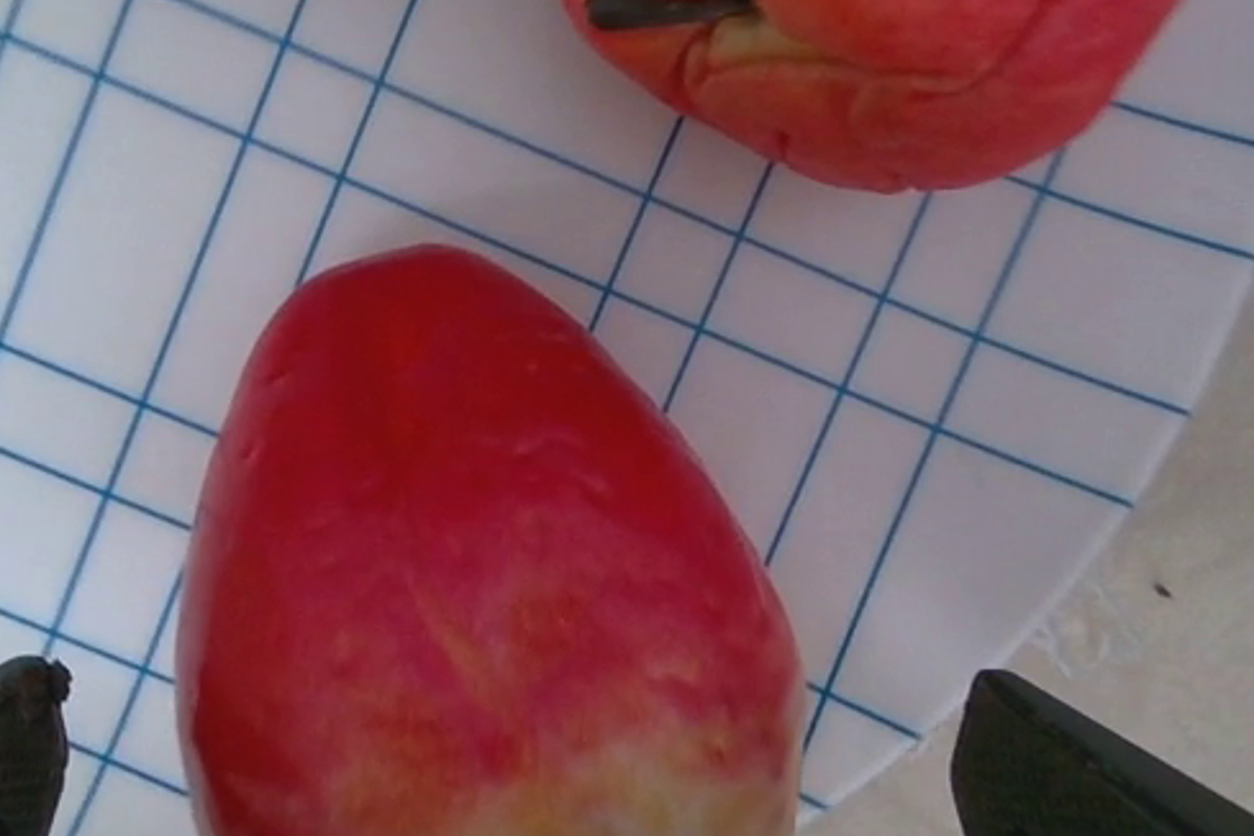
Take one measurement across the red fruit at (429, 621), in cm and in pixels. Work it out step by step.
True size ≈ 5.2 cm
Opposite edges: (181, 689), (745, 536)
Size in pixels = √((745 - 181)² + (689 - 536)²) = 584 px
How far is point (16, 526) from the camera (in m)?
0.13
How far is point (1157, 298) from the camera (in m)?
0.12
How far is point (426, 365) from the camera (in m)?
0.10
